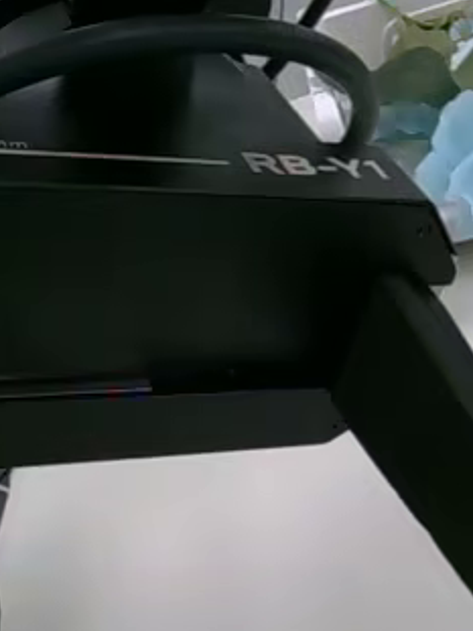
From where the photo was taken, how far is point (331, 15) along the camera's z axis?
2.400 ft

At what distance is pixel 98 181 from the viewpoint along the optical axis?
0.133 meters

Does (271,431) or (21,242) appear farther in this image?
(271,431)

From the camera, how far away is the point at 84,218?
0.133 meters

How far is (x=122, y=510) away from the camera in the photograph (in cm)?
45.6

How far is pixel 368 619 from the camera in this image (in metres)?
0.354

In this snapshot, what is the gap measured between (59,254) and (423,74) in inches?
19.20

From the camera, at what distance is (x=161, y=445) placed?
16.7 cm

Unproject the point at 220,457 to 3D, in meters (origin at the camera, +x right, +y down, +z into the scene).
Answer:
(-0.010, 0.085, 0.473)

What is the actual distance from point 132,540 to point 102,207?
336 mm

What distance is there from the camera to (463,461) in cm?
14.4

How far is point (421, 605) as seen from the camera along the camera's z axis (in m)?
0.354

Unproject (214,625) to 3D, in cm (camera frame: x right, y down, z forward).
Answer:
(-1.1, 15.1, 37.2)

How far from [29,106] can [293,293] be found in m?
0.060

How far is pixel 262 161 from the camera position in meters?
0.156

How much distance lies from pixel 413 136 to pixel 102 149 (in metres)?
0.468

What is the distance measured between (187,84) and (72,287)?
61 millimetres

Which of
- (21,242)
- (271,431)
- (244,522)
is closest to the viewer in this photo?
(21,242)

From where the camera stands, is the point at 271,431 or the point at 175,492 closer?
the point at 271,431

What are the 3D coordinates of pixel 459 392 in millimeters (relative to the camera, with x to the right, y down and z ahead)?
(40, 14, 145)

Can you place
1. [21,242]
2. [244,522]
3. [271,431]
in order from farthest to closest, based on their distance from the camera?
1. [244,522]
2. [271,431]
3. [21,242]

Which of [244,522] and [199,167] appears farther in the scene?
[244,522]

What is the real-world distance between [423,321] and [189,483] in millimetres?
327
